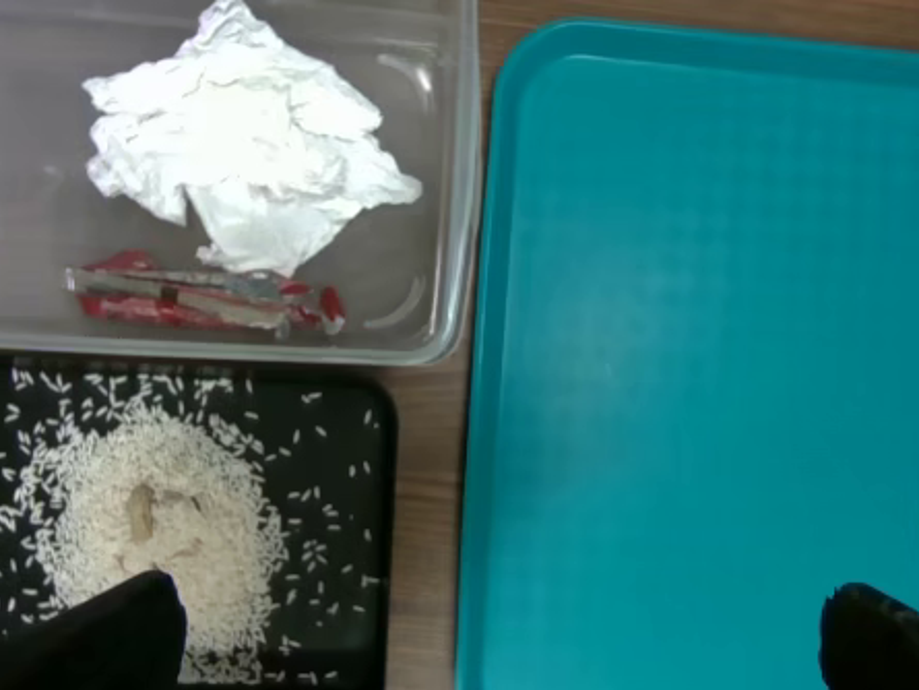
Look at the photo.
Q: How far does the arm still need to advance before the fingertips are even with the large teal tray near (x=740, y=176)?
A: 32.2 cm
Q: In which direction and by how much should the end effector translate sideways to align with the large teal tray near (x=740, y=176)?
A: right by 13.4 cm
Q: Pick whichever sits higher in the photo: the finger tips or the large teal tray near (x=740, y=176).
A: the large teal tray near (x=740, y=176)
